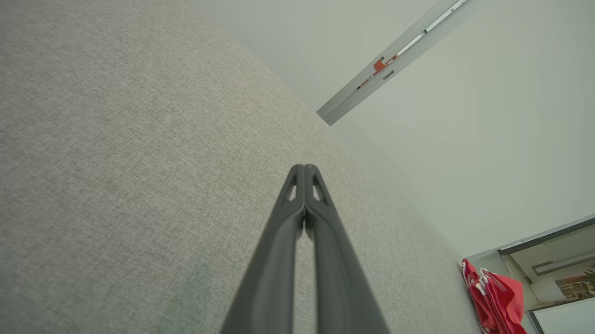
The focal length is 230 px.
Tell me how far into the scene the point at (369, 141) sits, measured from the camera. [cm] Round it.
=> It's about 79 cm away.
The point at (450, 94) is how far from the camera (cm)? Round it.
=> Somewhere near 67 cm.
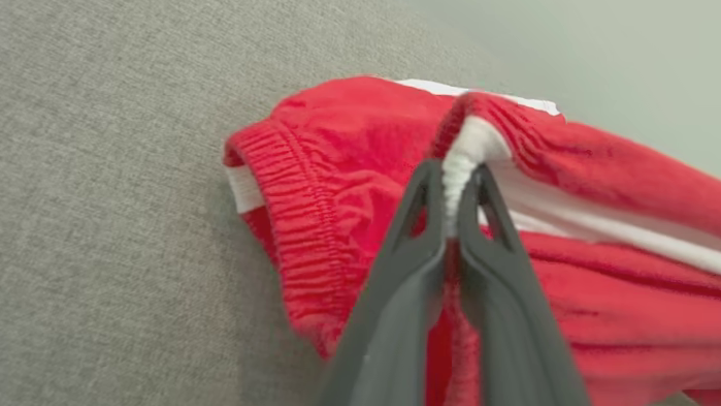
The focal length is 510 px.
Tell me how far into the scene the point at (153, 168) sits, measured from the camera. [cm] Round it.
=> It's about 19 cm away.
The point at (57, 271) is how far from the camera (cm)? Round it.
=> Somewhere near 16 cm.
